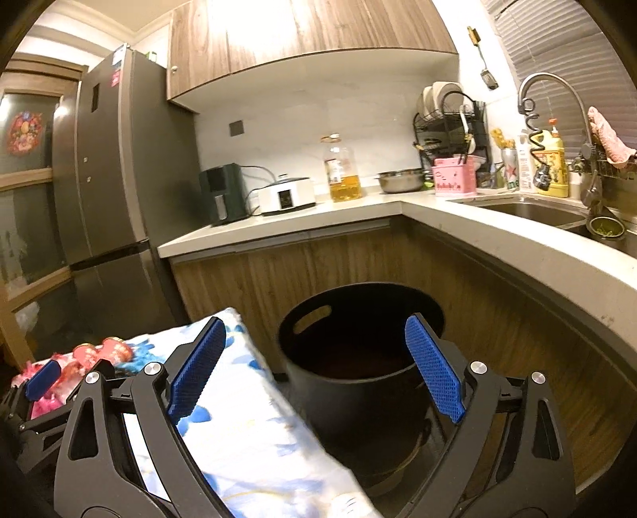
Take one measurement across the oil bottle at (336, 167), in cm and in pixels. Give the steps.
Physical size ≈ 14.8 cm
Endpoints: (325, 169), (355, 164)
Size in pixels = √((355 − 325)² + (169 − 164)²) = 30 px
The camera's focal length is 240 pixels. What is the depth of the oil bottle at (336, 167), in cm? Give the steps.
Depth = focal length × physical size / size in pixels = 240 × 14.8 / 30 = 118.4 cm
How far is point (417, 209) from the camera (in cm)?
62.9
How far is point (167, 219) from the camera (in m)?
0.959
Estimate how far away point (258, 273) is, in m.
0.903
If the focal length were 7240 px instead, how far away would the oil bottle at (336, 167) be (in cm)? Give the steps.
Depth = focal length × physical size / size in pixels = 7240 × 14.8 / 30 = 3571.7 cm
